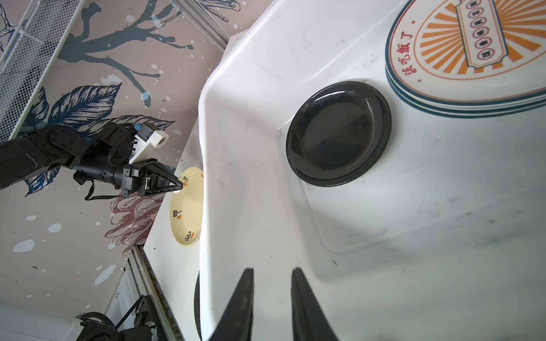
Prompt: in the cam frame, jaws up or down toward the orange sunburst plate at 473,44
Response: up

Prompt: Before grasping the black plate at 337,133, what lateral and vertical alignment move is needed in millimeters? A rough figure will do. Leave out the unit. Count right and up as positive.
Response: 97, 5

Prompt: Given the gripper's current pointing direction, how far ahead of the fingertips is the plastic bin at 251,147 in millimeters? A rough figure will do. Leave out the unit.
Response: 225

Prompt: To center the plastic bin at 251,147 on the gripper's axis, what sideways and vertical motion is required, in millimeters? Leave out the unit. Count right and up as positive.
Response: -29, -23

